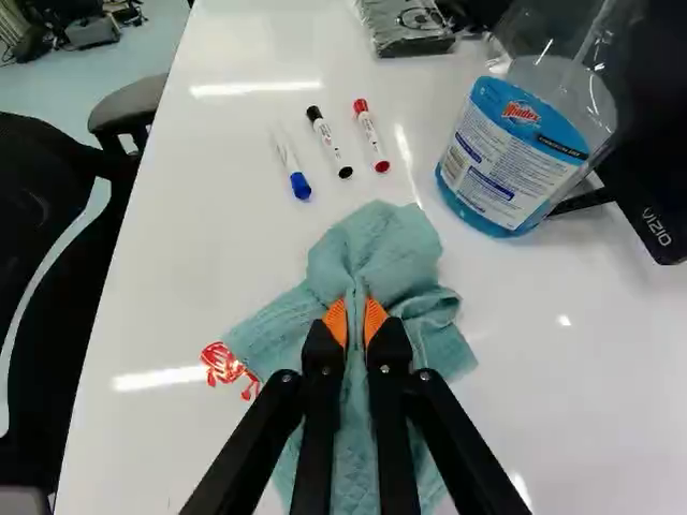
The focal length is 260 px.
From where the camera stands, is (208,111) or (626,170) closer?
(626,170)

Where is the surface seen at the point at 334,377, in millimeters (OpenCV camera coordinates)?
(-9, 52, 123)

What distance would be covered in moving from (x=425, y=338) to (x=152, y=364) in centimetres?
21.2

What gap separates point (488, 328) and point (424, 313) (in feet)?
0.205

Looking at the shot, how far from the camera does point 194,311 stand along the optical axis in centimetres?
21.8

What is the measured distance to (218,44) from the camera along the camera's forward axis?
0.426m

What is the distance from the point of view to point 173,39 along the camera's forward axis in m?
2.038

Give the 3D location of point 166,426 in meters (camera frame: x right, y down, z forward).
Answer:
(-0.133, 0.113, 0.180)

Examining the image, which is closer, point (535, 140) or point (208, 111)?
point (535, 140)

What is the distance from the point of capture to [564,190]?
190 millimetres

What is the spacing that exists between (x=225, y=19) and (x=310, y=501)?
2.316 ft

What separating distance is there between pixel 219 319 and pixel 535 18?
299 millimetres

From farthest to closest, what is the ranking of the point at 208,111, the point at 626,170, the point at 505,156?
the point at 208,111, the point at 626,170, the point at 505,156

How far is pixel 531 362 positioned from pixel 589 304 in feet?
0.268

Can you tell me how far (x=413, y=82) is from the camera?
1.231ft

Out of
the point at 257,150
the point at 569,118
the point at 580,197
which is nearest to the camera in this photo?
the point at 569,118

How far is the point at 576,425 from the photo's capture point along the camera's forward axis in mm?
180

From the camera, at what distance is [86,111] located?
1578mm

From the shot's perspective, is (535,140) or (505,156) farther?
(505,156)

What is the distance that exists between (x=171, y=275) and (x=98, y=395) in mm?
104

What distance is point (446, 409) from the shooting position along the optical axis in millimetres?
107

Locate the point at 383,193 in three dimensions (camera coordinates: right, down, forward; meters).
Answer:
(0.032, -0.081, 0.278)

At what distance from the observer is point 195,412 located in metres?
0.184
